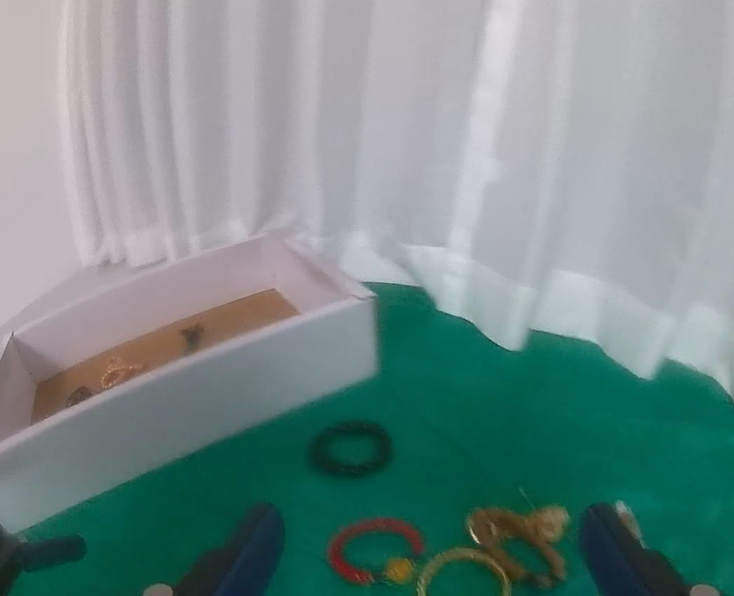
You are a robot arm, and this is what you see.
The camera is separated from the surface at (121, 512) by 331 millimetres.
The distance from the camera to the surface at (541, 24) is 392 millimetres.
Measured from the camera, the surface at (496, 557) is 266 millimetres away.
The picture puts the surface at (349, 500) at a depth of 335 millimetres.
